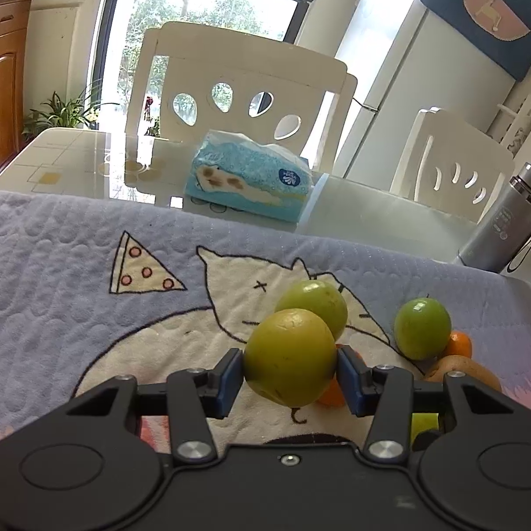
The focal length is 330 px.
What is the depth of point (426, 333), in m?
0.237
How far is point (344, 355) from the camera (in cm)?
13.1
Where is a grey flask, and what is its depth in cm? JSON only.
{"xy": [508, 218], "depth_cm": 38.7}
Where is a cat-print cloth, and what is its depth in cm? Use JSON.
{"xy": [46, 284], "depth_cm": 17.7}
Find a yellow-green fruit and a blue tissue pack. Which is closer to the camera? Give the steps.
Yellow-green fruit: at (291, 357), depth ≈ 12.5 cm
Blue tissue pack: at (249, 179), depth ≈ 32.7 cm
Depths: 12.5 < 32.7
Closer to the camera: yellow-green fruit
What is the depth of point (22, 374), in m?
0.134
